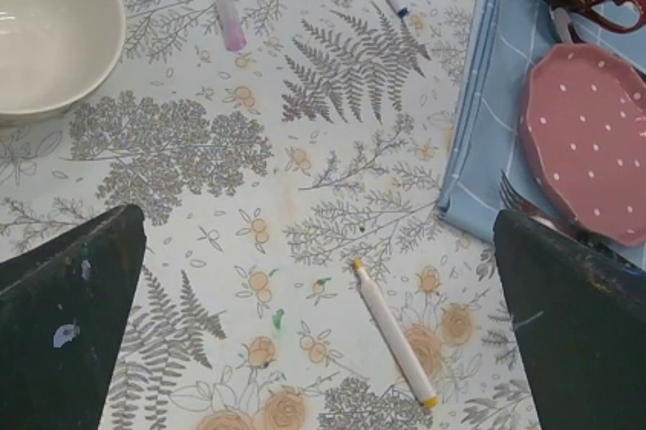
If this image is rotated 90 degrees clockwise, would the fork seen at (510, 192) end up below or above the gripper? below
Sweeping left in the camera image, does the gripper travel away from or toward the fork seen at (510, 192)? away from
